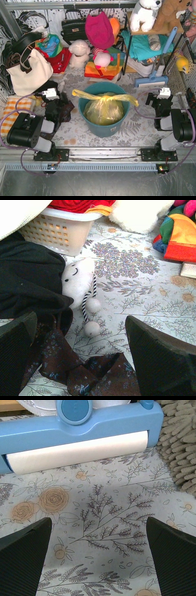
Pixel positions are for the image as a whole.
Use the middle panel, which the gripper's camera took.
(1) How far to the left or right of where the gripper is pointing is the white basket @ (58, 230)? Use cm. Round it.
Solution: It's 4cm to the left.
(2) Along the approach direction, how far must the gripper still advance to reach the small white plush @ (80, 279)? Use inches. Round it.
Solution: 4in more.
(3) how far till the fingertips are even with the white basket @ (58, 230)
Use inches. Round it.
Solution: 7in or so.
